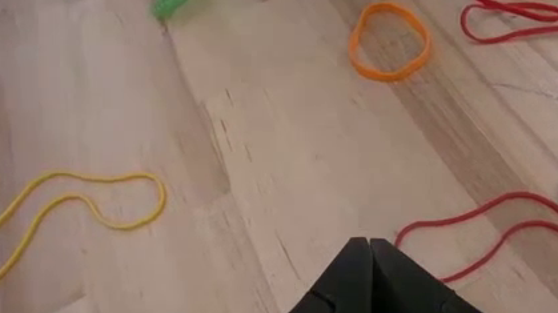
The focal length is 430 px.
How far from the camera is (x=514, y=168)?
211 mm

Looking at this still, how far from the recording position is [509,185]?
0.679 feet

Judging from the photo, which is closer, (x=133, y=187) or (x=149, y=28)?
(x=133, y=187)

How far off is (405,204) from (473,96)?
0.262 feet

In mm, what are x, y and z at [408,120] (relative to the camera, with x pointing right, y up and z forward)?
(75, 21, 243)

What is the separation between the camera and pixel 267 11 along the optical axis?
1.053 ft

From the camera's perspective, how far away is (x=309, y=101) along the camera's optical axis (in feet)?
0.88

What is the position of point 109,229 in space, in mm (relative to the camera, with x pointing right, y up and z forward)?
(-95, -42, 256)

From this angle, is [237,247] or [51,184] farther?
[51,184]

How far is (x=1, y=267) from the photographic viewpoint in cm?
26.2

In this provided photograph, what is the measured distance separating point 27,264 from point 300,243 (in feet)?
0.52

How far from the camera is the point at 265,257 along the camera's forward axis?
222 millimetres

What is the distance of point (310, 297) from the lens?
71 millimetres

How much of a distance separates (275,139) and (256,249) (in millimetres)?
69

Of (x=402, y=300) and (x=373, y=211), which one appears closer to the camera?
(x=402, y=300)

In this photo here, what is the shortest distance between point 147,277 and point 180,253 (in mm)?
21

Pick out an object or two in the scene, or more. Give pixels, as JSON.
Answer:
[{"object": "red rubber band", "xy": [534, 223]}]

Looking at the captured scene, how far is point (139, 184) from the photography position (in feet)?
0.88
